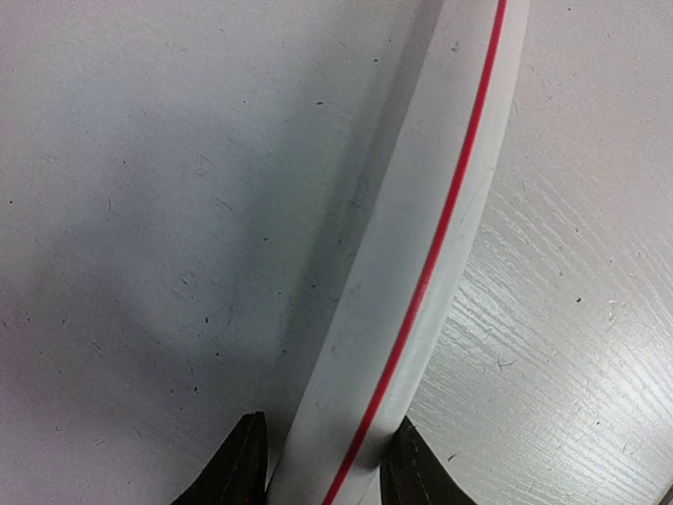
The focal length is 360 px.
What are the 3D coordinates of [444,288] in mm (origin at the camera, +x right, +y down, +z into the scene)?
(29, 11, 85)

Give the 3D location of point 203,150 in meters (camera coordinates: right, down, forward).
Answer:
(-0.032, -0.024, 0.086)

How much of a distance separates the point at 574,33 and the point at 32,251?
0.642 ft

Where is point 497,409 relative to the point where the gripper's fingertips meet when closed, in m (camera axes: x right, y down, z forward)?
(0.052, -0.001, 0.001)

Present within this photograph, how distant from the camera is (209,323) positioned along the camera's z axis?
88 mm

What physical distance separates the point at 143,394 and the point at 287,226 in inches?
2.51

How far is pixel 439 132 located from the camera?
0.272ft

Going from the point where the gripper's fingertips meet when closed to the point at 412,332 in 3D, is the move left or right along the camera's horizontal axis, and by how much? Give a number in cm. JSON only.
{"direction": "right", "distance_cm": 2.0}

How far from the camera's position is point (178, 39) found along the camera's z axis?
3.32 inches

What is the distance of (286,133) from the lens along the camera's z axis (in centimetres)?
8.8

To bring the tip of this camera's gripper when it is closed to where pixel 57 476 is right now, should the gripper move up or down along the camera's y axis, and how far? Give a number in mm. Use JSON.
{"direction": "down", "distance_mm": 33}

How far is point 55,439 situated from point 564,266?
6.98 inches

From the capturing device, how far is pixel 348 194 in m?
0.089

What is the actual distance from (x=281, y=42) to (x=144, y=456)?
128 mm

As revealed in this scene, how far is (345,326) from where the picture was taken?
0.277 ft

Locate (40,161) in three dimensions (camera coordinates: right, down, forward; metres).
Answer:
(-0.087, -0.026, 0.083)

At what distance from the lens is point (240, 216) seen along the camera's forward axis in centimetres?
8.8

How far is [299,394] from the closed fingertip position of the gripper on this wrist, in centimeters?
1.5

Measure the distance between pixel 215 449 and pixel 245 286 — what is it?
0.167ft

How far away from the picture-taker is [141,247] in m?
0.086

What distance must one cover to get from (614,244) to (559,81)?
5.8cm

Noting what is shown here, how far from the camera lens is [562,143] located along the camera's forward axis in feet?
0.304
